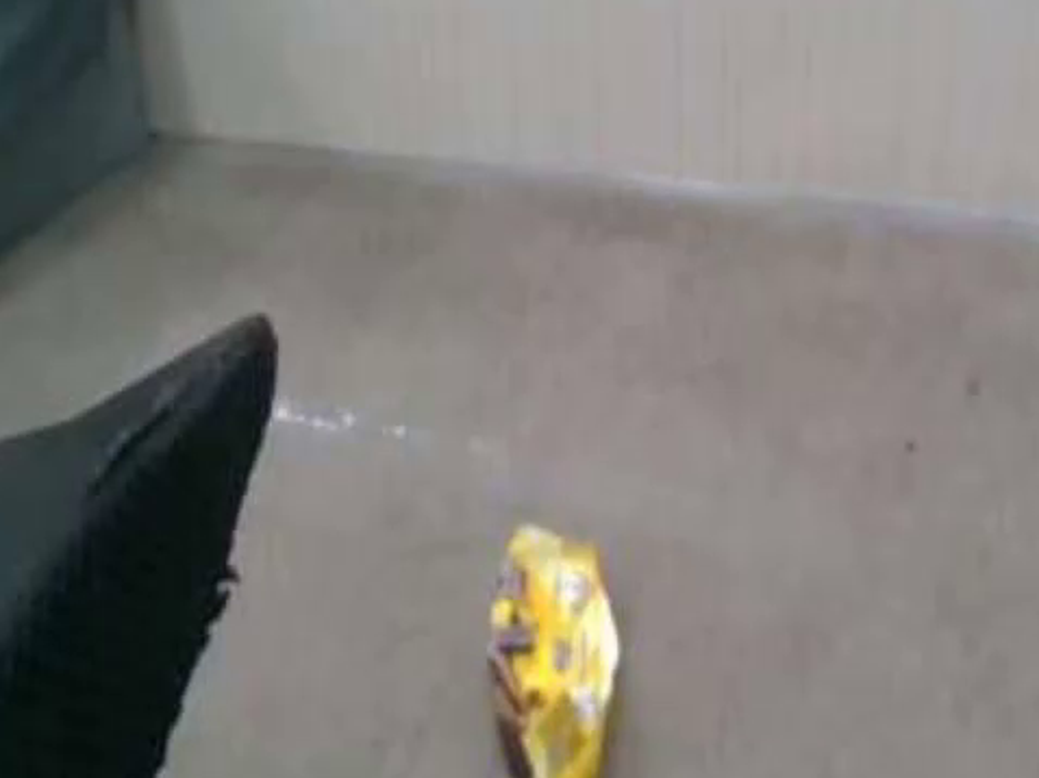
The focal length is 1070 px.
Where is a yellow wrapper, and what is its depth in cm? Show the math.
Location: (553, 618)
Edge pixels: (494, 703), (609, 703)
Span in pixels = 609 - 494 = 115 px
Physical span ≈ 6.9 cm
Depth = focal length × physical span / span in pixels = 1070 × 6.9 / 115 = 64.2 cm
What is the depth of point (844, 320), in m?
0.99
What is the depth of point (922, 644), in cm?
67.3
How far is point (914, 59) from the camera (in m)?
1.11
